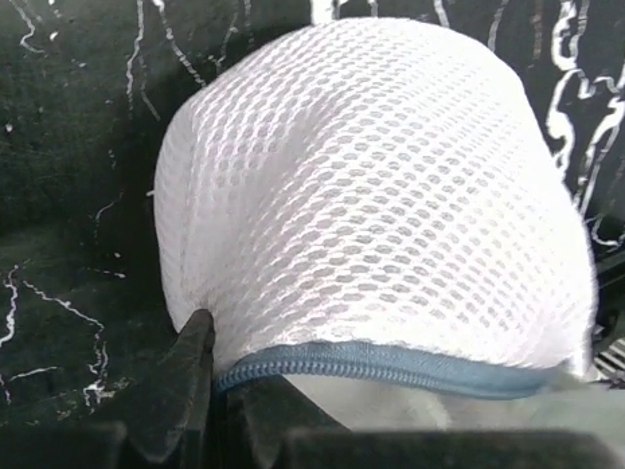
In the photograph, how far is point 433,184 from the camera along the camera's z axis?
0.396 ft

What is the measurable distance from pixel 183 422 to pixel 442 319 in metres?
0.056

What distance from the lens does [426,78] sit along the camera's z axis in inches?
5.44

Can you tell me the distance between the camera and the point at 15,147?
164 mm

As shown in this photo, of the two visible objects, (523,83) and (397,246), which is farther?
(523,83)

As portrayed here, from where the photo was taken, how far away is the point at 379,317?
10.7 cm

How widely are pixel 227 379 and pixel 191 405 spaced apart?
0.014 m

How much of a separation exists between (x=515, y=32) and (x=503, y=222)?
17.6cm

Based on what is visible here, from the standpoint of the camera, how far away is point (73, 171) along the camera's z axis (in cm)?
17.7

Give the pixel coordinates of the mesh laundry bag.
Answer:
[368, 183]

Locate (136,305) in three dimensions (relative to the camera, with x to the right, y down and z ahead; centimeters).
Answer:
(-6.7, 2.7, 21.3)

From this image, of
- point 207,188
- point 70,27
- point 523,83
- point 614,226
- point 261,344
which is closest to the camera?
point 261,344

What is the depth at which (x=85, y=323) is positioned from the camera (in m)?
0.203

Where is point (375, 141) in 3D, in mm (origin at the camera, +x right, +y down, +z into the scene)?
(13, -19, 124)

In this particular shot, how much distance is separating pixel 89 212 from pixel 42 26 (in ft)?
0.198

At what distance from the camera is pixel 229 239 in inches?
4.96

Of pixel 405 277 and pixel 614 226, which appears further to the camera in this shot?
pixel 614 226

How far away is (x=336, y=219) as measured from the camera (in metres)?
0.115
